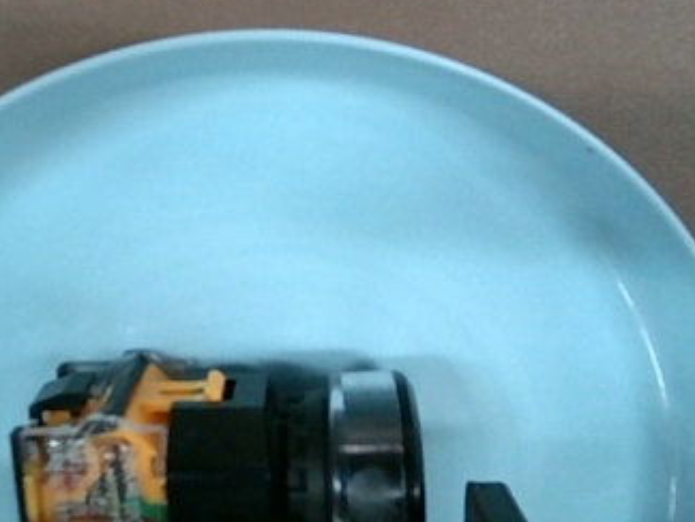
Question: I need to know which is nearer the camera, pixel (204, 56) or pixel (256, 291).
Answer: Pixel (204, 56).

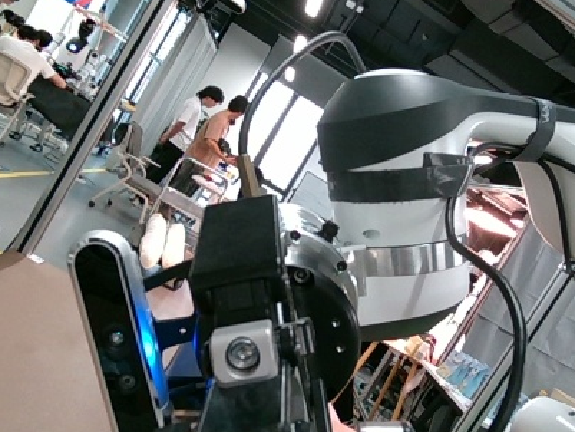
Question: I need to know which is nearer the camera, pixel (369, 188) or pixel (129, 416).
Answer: Pixel (129, 416).

